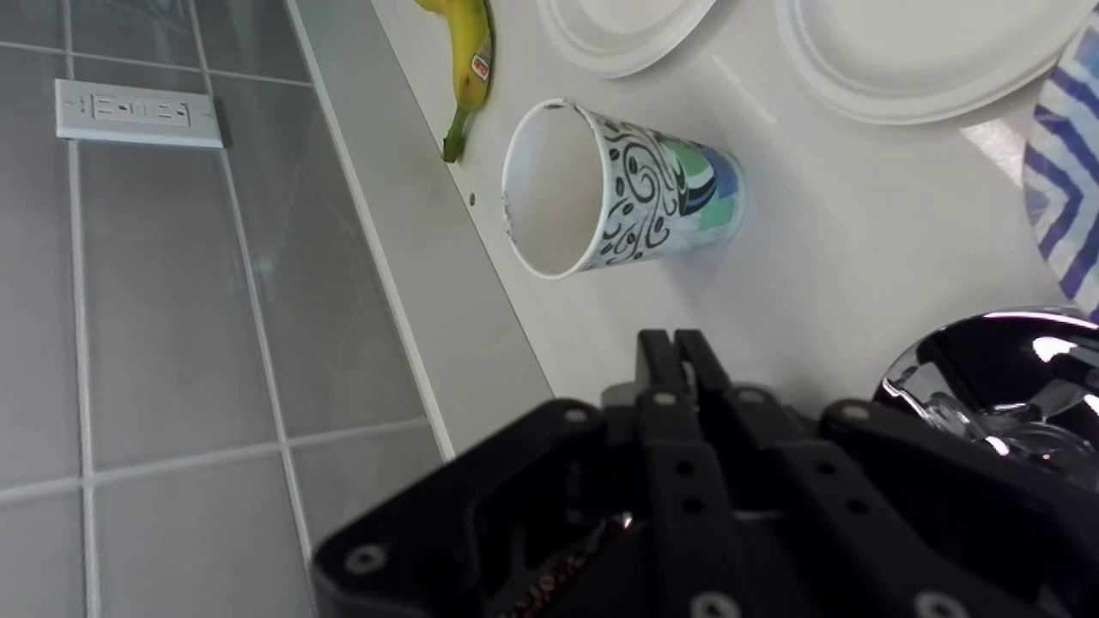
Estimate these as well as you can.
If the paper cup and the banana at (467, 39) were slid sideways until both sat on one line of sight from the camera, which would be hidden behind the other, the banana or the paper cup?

the banana

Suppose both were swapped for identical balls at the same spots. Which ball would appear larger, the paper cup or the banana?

the paper cup

